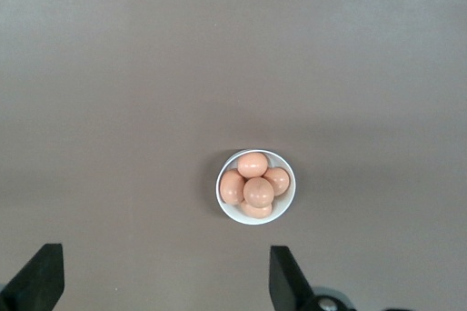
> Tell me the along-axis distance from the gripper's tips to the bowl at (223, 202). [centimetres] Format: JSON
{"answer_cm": 35.8}
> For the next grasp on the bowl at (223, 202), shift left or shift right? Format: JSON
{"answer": "right"}
